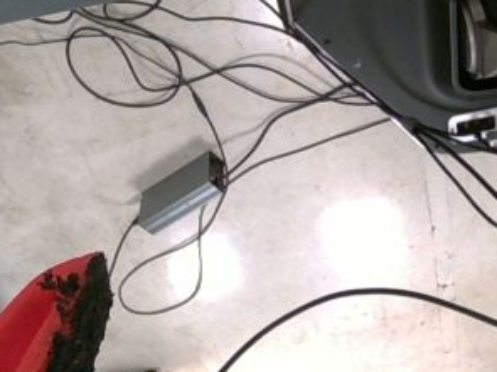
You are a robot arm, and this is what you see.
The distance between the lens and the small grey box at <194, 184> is 150 centimeters.
